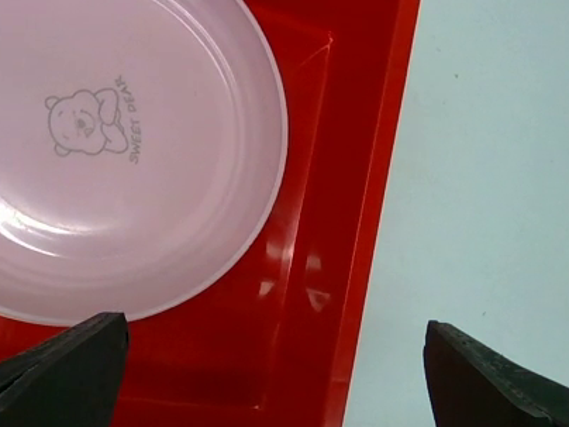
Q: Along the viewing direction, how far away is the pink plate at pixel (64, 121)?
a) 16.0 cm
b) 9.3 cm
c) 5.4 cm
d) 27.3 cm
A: d
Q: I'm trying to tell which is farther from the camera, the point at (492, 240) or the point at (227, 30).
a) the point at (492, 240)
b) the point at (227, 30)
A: a
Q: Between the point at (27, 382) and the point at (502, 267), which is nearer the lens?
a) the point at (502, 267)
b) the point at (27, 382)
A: b
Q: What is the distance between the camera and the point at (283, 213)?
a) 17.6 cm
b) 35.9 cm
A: b
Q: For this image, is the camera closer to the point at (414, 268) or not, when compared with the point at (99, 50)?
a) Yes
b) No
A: b
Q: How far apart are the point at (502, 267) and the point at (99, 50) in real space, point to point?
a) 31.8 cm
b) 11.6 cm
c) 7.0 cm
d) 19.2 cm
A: a
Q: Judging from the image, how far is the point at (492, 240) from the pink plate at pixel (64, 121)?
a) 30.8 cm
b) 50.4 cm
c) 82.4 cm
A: a
